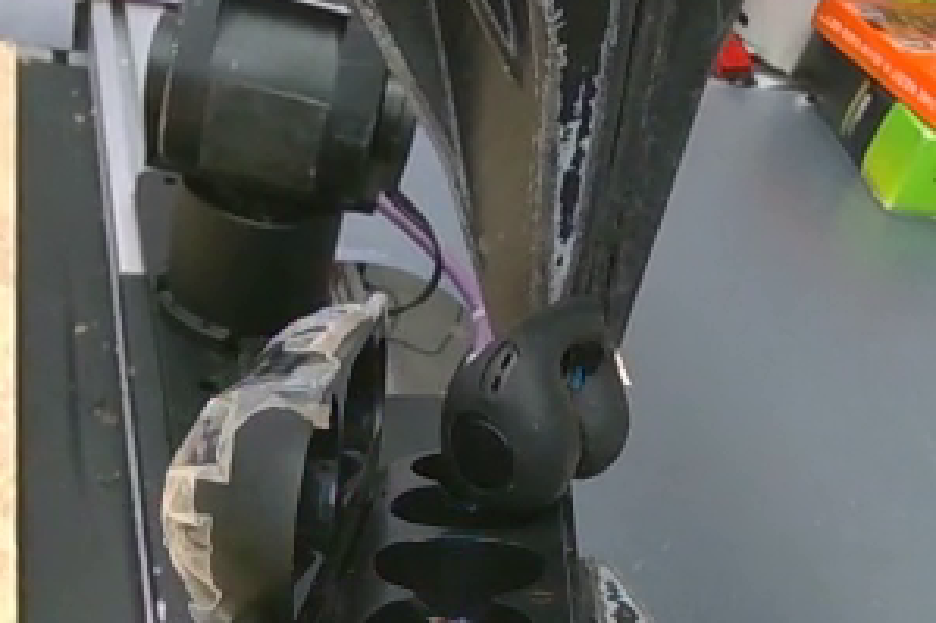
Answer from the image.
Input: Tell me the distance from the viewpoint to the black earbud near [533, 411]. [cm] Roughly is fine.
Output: Somewhere near 13 centimeters.
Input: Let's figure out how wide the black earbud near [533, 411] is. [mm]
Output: Just about 24 millimeters.
